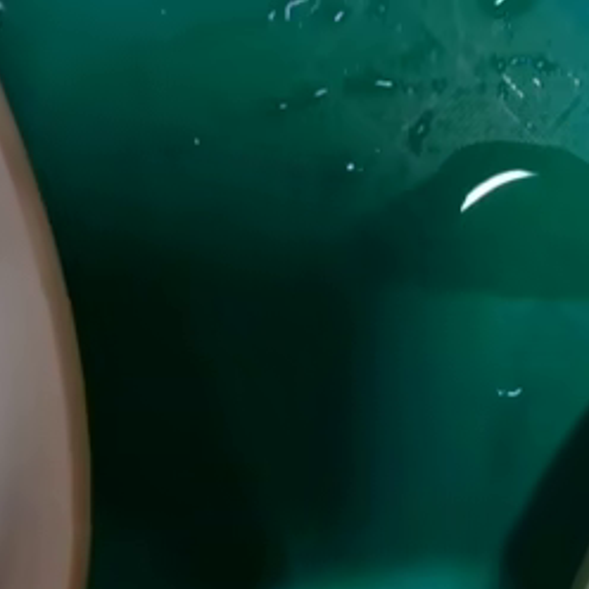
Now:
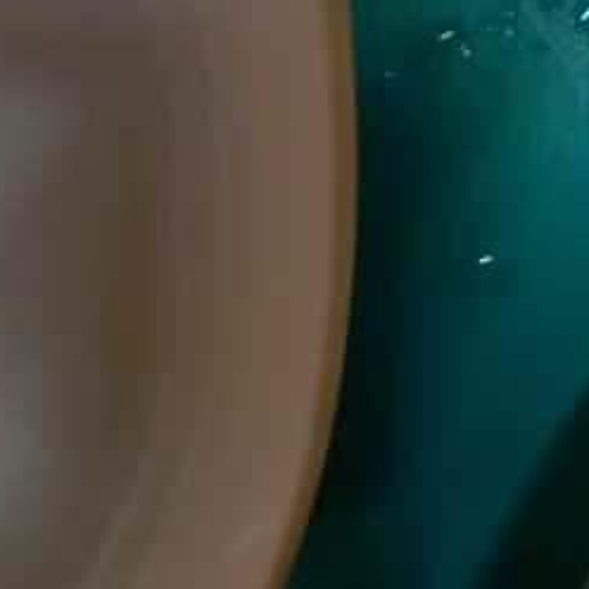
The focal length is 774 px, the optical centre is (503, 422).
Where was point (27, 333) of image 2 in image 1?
out of view
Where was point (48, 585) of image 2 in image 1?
out of view
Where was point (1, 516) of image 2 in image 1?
out of view
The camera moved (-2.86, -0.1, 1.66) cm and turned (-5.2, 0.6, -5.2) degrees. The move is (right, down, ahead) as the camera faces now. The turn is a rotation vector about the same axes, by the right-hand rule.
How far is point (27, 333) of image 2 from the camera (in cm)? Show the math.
In image 1: out of view, so can't triangulate
Estimated depth ≈ 6.8 cm
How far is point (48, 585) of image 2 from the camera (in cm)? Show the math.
In image 1: out of view, so can't triangulate
Estimated depth ≈ 7.6 cm
